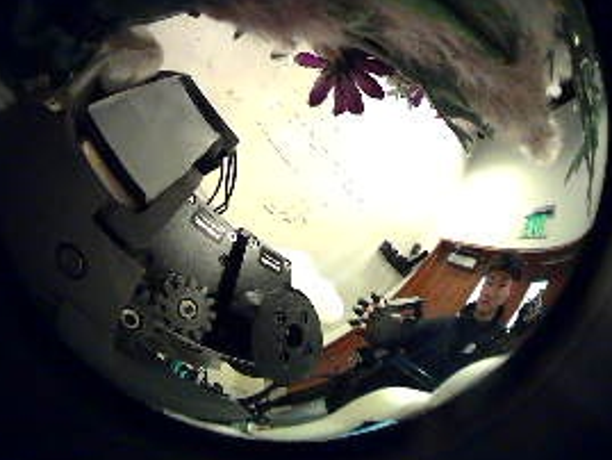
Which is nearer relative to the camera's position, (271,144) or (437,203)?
(271,144)

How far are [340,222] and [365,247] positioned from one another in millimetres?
297

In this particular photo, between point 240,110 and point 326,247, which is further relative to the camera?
point 326,247

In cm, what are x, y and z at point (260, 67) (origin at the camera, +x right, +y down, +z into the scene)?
(-35.1, -114.6, 84.3)

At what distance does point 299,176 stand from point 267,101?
589mm

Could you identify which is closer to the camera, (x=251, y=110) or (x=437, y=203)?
(x=251, y=110)

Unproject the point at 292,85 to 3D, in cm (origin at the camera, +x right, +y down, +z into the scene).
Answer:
(-9.1, -99.8, 92.6)

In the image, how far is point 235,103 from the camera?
3.001ft

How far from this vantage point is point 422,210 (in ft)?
4.564

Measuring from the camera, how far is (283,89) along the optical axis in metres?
0.928

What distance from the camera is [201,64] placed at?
2.514 feet

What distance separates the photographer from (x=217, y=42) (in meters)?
0.705

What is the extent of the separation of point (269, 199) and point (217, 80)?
98.7 cm

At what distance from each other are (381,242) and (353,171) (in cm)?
60.0

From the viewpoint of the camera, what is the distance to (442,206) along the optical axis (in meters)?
1.439

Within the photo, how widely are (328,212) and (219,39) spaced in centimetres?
171.7

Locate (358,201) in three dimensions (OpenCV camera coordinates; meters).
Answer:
(0.372, -0.181, 1.253)

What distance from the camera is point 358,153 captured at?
3.778 ft

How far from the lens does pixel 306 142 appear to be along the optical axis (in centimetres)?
106.9

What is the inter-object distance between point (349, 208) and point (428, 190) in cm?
77.5

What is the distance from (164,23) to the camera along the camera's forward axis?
493mm
